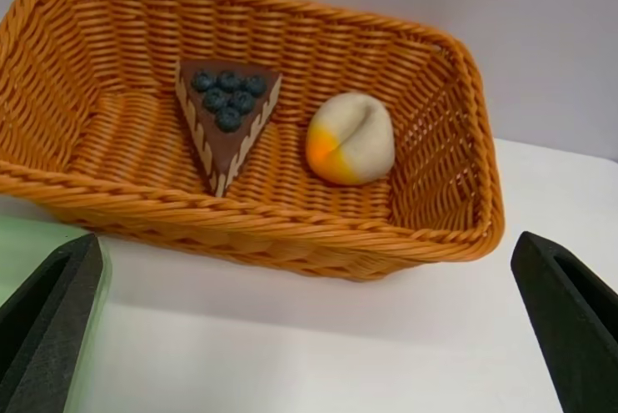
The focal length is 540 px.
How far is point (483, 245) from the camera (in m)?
0.279
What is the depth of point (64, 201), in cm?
26.1
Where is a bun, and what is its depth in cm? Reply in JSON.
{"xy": [351, 139], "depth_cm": 36.5}
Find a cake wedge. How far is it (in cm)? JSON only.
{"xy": [224, 117], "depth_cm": 33.7}
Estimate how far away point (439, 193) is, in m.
0.335
